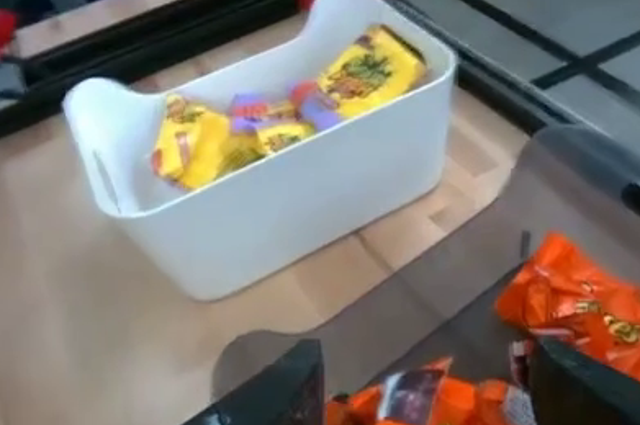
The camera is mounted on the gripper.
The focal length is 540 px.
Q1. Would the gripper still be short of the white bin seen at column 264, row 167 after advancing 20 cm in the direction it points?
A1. no

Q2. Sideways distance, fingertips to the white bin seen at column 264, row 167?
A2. 6.9 cm left

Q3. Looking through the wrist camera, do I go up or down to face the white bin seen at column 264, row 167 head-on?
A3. up

